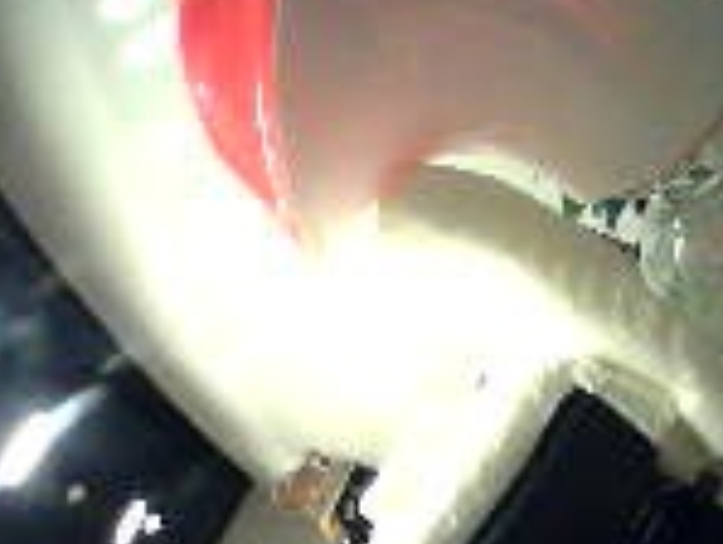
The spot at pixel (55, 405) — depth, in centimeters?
I'd estimate 253.9cm.
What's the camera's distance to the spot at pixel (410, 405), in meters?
Around 1.442m.
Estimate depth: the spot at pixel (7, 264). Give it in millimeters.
Its depth is about 2209mm.
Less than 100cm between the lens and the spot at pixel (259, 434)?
No
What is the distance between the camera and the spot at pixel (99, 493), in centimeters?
285.4cm, roughly.
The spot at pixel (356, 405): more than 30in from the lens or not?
Yes
